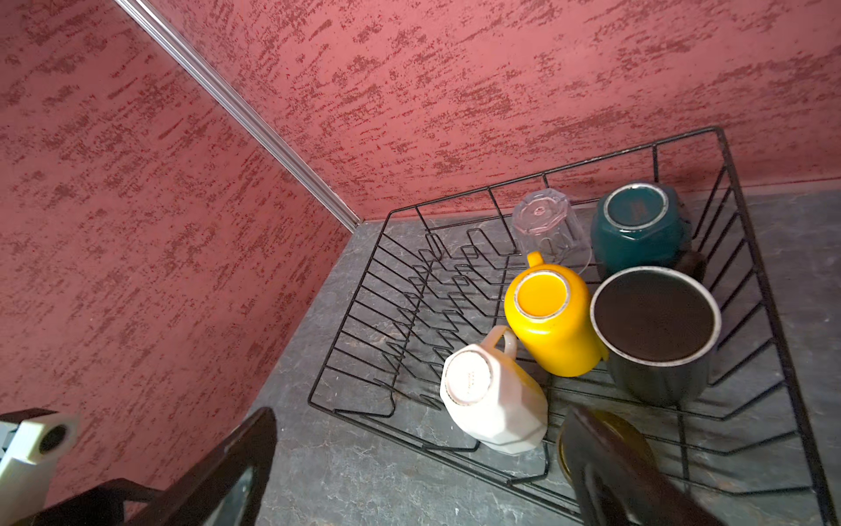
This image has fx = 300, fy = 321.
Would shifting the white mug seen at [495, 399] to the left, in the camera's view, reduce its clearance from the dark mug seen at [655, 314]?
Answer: no
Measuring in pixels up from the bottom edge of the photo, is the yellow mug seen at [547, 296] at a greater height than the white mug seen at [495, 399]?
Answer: yes
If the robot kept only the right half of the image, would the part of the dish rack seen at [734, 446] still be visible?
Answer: yes
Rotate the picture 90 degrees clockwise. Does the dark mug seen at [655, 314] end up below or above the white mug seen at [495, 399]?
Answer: below
